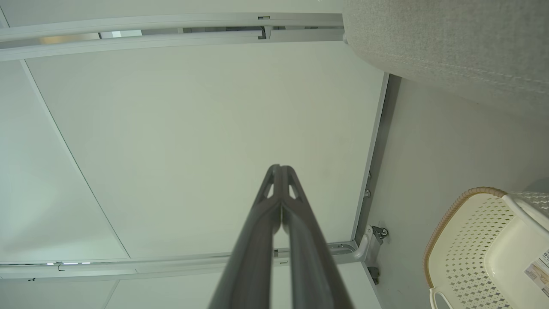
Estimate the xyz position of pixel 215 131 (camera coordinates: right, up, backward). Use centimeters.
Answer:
(-21.9, 8.1, -78.8)

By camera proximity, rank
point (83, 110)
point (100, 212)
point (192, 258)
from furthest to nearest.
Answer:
point (192, 258) → point (100, 212) → point (83, 110)

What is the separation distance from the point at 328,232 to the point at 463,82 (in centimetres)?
100.6

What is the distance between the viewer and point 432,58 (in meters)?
0.208

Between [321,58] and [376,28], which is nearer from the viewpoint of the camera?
[376,28]

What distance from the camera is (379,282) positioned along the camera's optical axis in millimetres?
981

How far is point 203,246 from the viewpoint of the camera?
1.066 meters

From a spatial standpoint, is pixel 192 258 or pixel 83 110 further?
pixel 192 258

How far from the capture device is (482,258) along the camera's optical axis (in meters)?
0.445

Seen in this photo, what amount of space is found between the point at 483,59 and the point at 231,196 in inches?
35.13

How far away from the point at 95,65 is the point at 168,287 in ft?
3.057

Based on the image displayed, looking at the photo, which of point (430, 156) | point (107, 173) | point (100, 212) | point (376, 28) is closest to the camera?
point (376, 28)

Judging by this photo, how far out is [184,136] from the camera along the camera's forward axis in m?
0.788

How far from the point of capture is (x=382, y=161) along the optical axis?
35.57 inches

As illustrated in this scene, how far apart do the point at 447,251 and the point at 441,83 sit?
1.394ft

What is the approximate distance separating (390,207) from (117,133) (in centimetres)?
110.5

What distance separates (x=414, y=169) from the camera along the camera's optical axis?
2.343ft

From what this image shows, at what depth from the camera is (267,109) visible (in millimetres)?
761

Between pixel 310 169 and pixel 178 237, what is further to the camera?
pixel 178 237

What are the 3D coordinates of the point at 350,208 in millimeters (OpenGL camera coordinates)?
(367, -263, -1007)

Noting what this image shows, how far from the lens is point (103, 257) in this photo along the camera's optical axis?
1.065 meters

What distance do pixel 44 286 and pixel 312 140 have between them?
145.0 cm

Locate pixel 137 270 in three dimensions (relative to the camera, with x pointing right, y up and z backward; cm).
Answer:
(-67.7, -57.9, -101.8)
